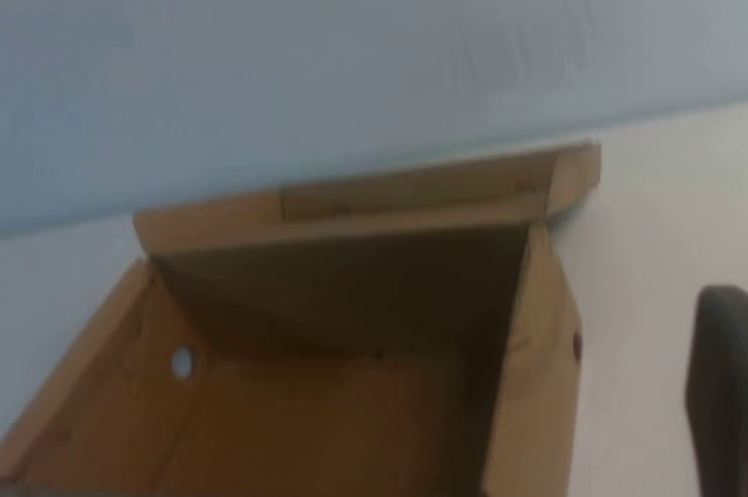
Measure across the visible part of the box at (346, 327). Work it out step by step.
Actual size ≈ 34.7 cm
Opposite edges: (86, 327), (580, 327)
Apparent size = 580 − 86 = 494 px
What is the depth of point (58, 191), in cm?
101.2
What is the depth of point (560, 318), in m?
0.545
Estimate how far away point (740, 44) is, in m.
0.754
